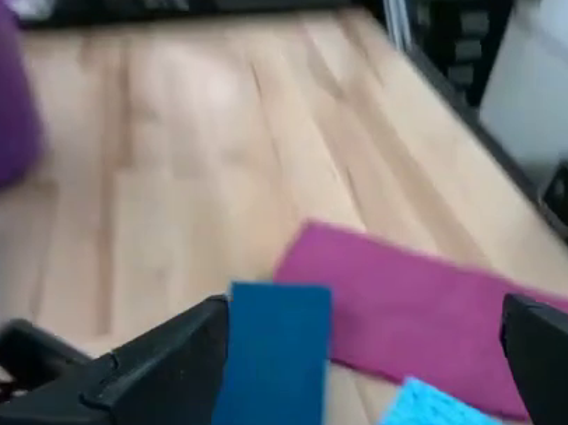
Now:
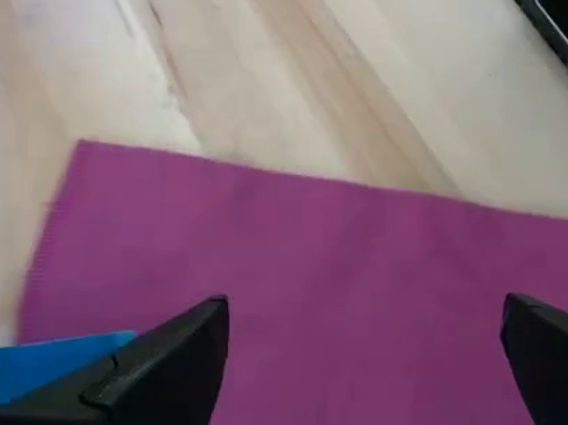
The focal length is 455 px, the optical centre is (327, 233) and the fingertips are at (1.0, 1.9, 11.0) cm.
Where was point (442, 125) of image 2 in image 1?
[491, 246]
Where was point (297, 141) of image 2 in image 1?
[415, 242]
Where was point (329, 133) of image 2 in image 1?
[432, 240]
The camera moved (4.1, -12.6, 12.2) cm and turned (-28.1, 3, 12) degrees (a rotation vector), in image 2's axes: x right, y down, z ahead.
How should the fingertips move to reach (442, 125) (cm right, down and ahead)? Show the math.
Match in image 1: (491, 246)
Lens distortion: small
With the camera's turn undone = (491, 246) rotated by (28.1, -3, -12) degrees = (458, -28)
Parallax in y = -28 - 125 = -153 px
Pixels from centre = -28 - 233 = -261 px
Depth = (focal length * move down - pixels from centre * move ahead) / parallax = (455 * (-12.6) - (-261) * 12.2) / (-153) = (-5733 - (-3184.2)) / (-153) = -2548.8 / (-153) = 16.7 cm
Right of the camera = (x - centre x) * depth / focal length = (442 - 327) * 16.7 / 455 = 4.2 cm
Down from the camera = (y - centre y) * depth / focal length = (125 - 233) * 16.7 / 455 = -4.0 cm
From the fingertips = (right, down, depth) - fingertips = (4.2, -4.0, 16.7) - (1.0, 1.9, 11.0) = (3.2, -5.9, 5.7) cm
Between the fingers? no
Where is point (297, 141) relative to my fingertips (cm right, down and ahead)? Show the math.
Match in image 1: (415, 242)
Lens distortion: small
With the camera's turn undone = (415, 242) rotated by (28.1, -3, -12) degrees = (374, -15)
Parallax in y = -15 - 141 = -156 px
Pixels from centre = -15 - 233 = -248 px
Depth = (focal length * move down - pixels from centre * move ahead) / parallax = (455 * (-12.6) - (-248) * 12.2) / (-156) = (-5733 - (-3025.6)) / (-156) = -2707.4 / (-156) = 17.4 cm
Right of the camera = (x - centre x) * depth / focal length = (297 - 327) * 17.4 / 455 = -1.1 cm
Down from the camera = (y - centre y) * depth / focal length = (141 - 233) * 17.4 / 455 = -3.5 cm
From the fingertips = (right, down, depth) - fingertips = (-1.1, -3.5, 17.4) - (1.0, 1.9, 11.0) = (-2.1, -5.4, 6.4) cm
Between the fingers? no
